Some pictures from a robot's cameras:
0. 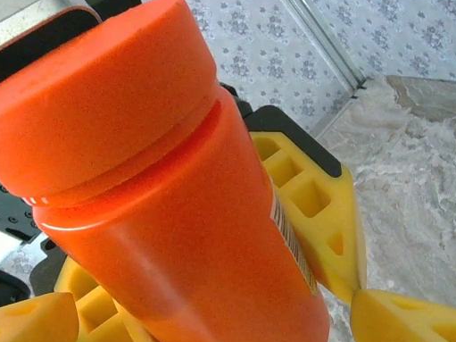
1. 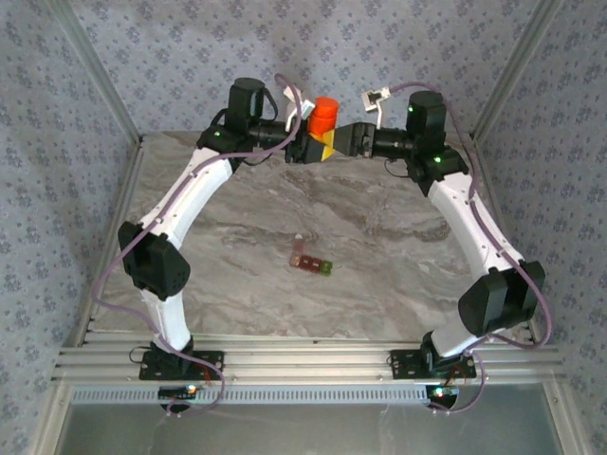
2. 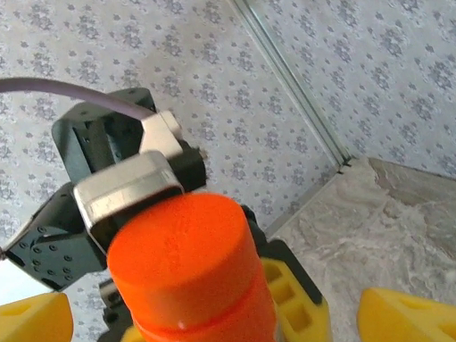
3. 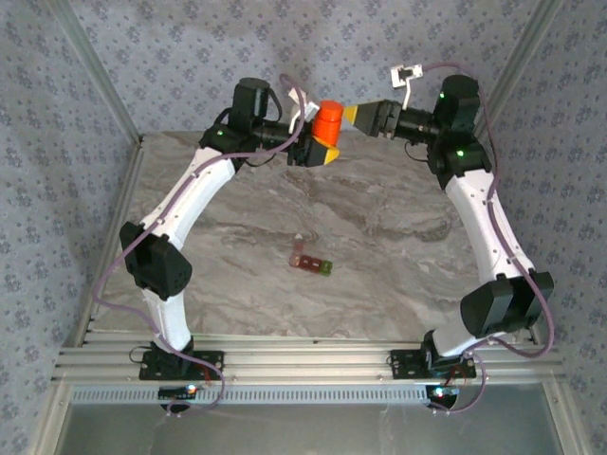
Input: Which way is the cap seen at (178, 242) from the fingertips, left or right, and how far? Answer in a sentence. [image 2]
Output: The left/right displacement of the cap seen at (178, 242) relative to the tool tip is 0.5 inches left.
